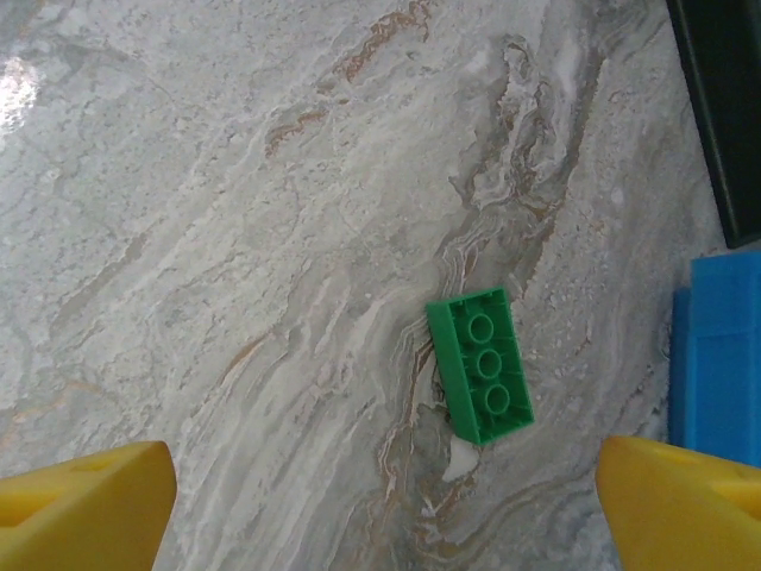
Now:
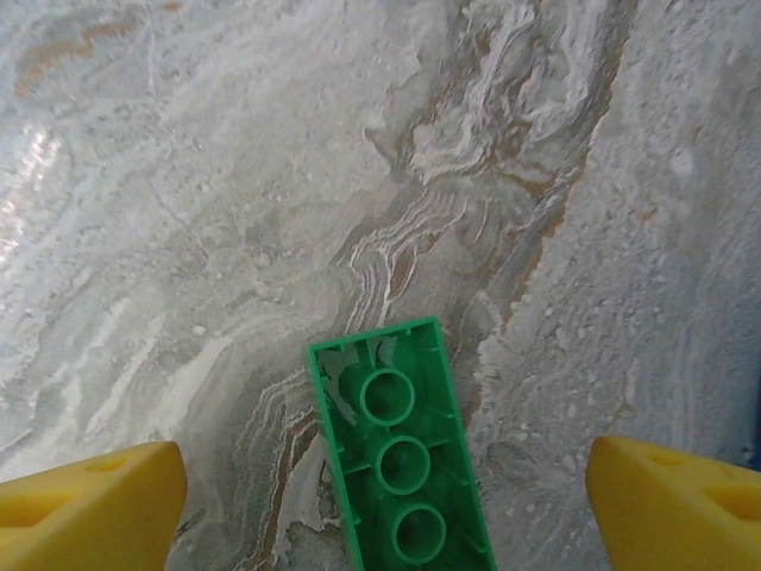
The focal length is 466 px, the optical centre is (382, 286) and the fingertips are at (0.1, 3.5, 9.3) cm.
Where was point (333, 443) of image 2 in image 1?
[458, 351]
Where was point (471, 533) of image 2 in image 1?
[519, 400]
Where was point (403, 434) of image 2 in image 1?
[489, 348]
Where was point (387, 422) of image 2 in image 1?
[481, 341]
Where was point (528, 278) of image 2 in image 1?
[535, 266]
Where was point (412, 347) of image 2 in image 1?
[483, 304]
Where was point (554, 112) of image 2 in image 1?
[548, 165]
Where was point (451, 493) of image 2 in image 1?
[509, 380]
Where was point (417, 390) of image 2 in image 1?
[491, 327]
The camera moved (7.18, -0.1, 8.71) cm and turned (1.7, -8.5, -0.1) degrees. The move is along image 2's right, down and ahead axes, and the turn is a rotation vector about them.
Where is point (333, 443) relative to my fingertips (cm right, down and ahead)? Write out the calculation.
Same point in image 1: (458, 351)
Lens distortion: small
With the camera's turn undone = (458, 351) rotated by (-1.7, 8.5, 0.1) degrees = (532, 368)
Parallax in x = 532 - 333 = 199 px
Pixels from centre = 532 - 382 = 150 px
Depth = (focal length * move right - pixels from centre * move ahead) / parallax = (466 * 7.18 - 150 * 8.71) / 199 = (3345.88 - 1306.5) / 199 = 2039.38 / 199 = 10.2 cm
Right of the camera = (x - centre x) * depth / focal length = (333 - 382) * 10.2 / 466 = -1.1 cm
Down from the camera = (y - centre y) * depth / focal length = (443 - 286) * 10.2 / 466 = 3.4 cm
Offset = (right, down, depth) - fingertips = (-1.1, 3.4, 10.2) - (0.1, 3.5, 9.3) = (-1.2, -0.1, 0.9) cm
Would the fingertips close on that exact spot? maybe
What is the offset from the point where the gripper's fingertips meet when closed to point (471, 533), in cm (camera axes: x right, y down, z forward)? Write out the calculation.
Same point in image 1: (519, 400)
Lens distortion: small
With the camera's turn undone = (519, 400) rotated by (-1.7, 8.5, 0.1) degrees = (599, 422)
Parallax in x = 599 - 471 = 128 px
Pixels from centre = 599 - 382 = 217 px
Depth = (focal length * move right - pixels from centre * move ahead) / parallax = (466 * 7.18 - 217 * 8.71) / 128 = (3345.88 - 1890.07) / 128 = 1455.81 / 128 = 11.4 cm
Right of the camera = (x - centre x) * depth / focal length = (471 - 382) * 11.4 / 466 = 2.2 cm
Down from the camera = (y - centre y) * depth / focal length = (533 - 286) * 11.4 / 466 = 6.0 cm
Offset = (right, down, depth) - fingertips = (2.2, 6.0, 11.4) - (0.1, 3.5, 9.3) = (2.1, 2.5, 2.1) cm
Would the fingertips close on that exact spot? no
